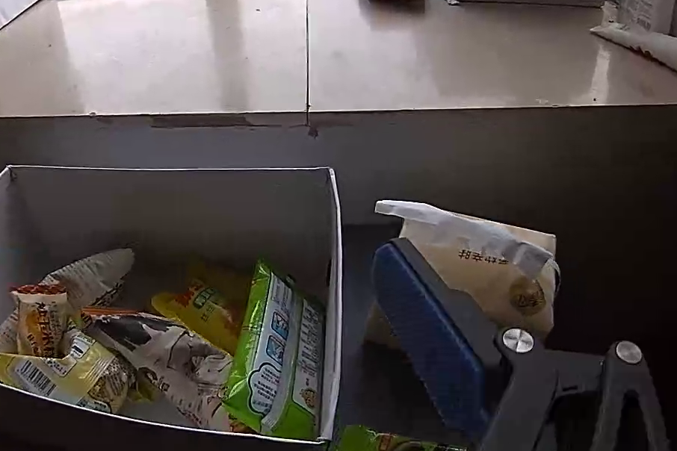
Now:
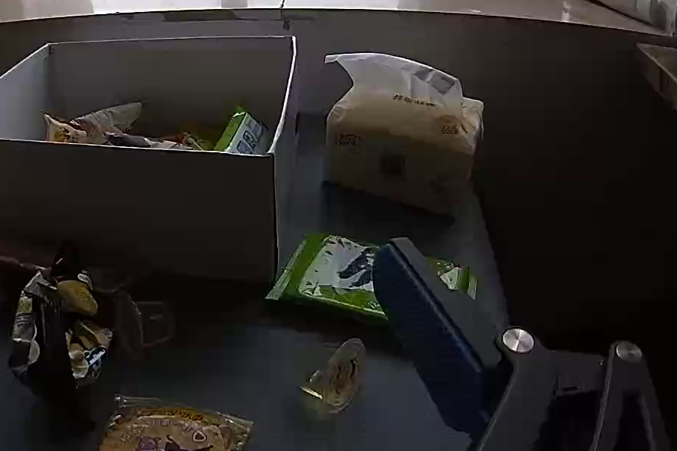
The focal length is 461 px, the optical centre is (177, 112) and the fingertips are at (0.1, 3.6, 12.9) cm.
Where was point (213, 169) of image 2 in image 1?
[248, 446]
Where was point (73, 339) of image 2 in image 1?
out of view
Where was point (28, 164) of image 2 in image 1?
[16, 407]
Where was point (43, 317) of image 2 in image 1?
out of view
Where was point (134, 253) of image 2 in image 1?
out of view
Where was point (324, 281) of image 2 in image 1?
out of view
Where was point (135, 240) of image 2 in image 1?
out of view
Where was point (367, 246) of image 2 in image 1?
[420, 446]
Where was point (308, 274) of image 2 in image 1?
out of view
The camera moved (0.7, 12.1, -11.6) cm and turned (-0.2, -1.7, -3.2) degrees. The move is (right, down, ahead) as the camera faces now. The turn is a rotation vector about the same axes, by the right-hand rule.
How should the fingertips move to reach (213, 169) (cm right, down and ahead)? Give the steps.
Match in image 1: (248, 446)
Lens distortion: too large to triangulate
Depth by eye ≈ 28.6 cm
Right of the camera = (x - centre x) × depth / focal length = (213 - 177) × 28.6 / 461 = 2.2 cm
Down from the camera = (y - centre y) × depth / focal length = (169 - 112) × 28.6 / 461 = 3.5 cm
Offset = (right, down, depth) - fingertips = (2.2, 3.5, 28.6) - (0.1, 3.6, 12.9) = (2.1, -0.1, 15.7) cm
If I closed now, would that point be between the fingertips? no
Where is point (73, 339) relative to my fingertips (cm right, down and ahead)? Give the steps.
Match in image 1: out of view, so can't triangulate
Depth by eye ≈ 24.8 cm
Right of the camera ≈ -6.3 cm
Down from the camera ≈ 13.7 cm
Offset = (right, down, depth) - fingertips = (-6.3, 13.7, 24.8) - (0.1, 3.6, 12.9) = (-6.4, 10.1, 11.9) cm
If I closed now, would that point be between the fingertips? no
